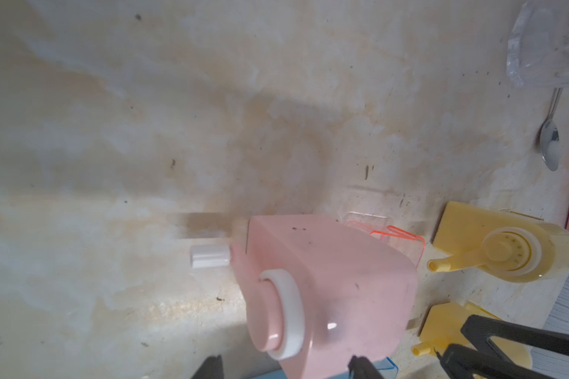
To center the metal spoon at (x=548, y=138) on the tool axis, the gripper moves 312 mm to the right and 34 mm up.
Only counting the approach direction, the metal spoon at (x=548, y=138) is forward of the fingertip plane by 232 mm.
